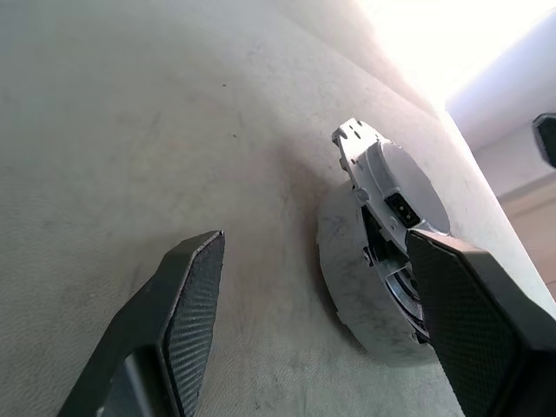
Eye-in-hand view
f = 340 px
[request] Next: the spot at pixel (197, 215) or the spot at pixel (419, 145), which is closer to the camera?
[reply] The spot at pixel (197, 215)
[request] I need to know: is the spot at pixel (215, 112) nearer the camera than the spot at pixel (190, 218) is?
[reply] No
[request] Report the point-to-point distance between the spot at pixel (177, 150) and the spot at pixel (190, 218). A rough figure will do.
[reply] 3cm
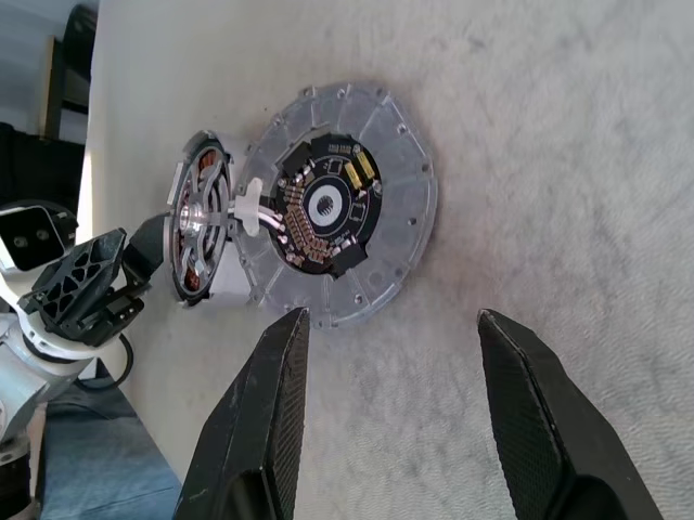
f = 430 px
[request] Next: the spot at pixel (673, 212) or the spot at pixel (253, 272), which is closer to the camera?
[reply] The spot at pixel (673, 212)
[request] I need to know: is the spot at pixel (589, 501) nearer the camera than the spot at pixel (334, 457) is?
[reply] Yes
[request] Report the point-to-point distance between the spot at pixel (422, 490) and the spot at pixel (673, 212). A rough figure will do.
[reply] 12cm
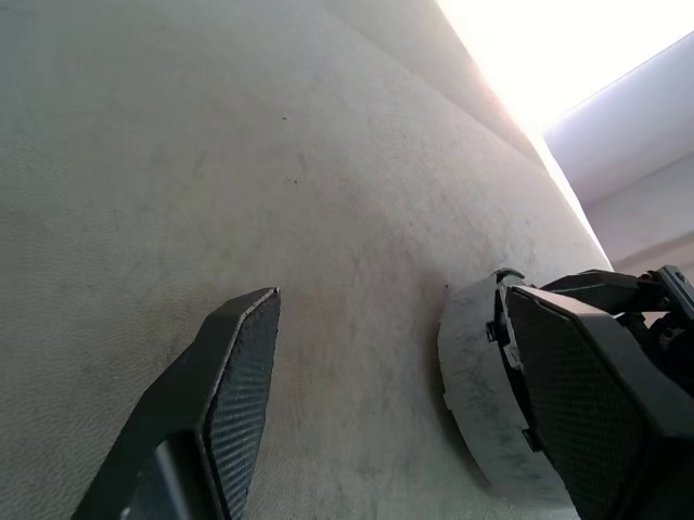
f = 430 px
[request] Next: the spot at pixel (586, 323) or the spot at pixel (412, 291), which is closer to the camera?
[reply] The spot at pixel (586, 323)
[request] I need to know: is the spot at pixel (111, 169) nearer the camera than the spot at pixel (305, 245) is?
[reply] Yes
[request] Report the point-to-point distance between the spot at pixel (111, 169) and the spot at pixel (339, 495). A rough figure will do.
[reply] 9cm
